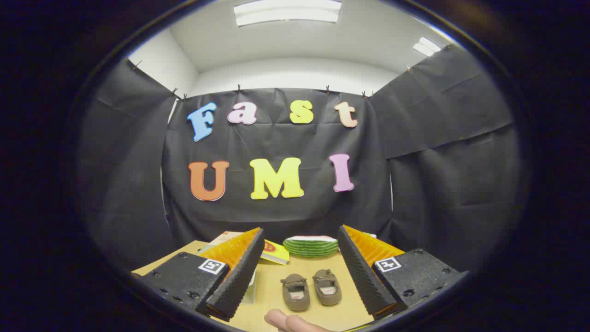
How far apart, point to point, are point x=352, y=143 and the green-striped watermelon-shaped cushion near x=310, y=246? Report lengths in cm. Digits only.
87.1
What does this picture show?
A two-jawed gripper reaches over a table with a pair of small brown shoes on it, in front of a black backdrop with colourful letters.
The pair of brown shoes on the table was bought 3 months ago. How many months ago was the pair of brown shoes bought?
The brown shoes were bought 3 months ago.
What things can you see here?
Gripper jaws, shoes, colourful letters, black curtains, a table, a green striped object, fingertips
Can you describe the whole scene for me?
Through a round fisheye view, two black and orange gripper jaws point over a light wooden-looking table holding a pair of brown shoes, a green striped object and some other colourful items. Black cloth hangs around the table, with bright letters spelling "Fast UMI" on it. A white ceiling with lights shows above, and someone's fingertips peek in at the bottom.
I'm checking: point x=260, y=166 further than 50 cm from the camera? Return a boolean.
True
